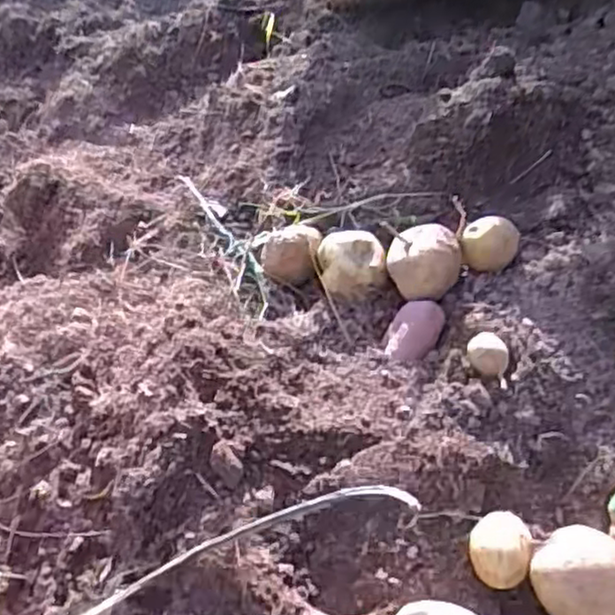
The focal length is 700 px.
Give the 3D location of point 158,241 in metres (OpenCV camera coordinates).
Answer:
(-0.153, -0.068, 0.712)

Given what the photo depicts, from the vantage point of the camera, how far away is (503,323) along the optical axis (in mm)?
552

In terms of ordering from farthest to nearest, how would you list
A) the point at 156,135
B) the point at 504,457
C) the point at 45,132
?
1. the point at 45,132
2. the point at 156,135
3. the point at 504,457

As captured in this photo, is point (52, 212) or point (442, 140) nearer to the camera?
point (442, 140)

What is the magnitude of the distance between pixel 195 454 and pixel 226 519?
0.048 m

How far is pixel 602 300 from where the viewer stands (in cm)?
56.6

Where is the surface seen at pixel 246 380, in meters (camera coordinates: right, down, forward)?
(-0.046, 0.054, 0.529)

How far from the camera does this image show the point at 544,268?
588 mm

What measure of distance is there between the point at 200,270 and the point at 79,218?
0.226 meters

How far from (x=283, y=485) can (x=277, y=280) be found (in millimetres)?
194

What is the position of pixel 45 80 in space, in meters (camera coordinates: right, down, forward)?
(-0.435, -0.376, 1.125)

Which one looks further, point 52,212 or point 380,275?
point 52,212

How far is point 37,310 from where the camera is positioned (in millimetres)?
660

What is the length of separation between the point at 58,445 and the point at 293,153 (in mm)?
374

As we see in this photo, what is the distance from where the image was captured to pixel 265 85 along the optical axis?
2.783ft

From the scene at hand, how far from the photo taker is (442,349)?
1.834 feet

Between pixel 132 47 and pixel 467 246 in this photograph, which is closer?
pixel 467 246

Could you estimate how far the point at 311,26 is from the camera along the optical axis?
1.006 metres

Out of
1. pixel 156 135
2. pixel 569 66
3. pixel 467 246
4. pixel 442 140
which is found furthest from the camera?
pixel 156 135

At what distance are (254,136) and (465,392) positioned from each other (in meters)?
0.380

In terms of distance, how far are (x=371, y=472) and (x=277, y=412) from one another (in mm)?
80

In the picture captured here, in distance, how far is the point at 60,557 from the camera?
50.3cm

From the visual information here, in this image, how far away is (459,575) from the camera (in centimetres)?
46.1
